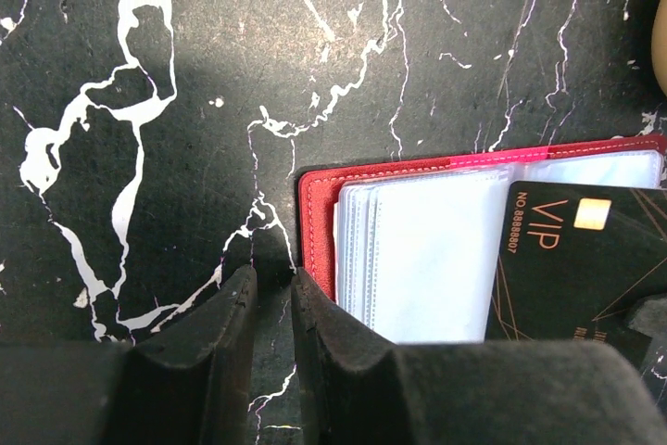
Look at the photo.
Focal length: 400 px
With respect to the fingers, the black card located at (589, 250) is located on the right.
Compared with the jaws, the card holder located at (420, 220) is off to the right.
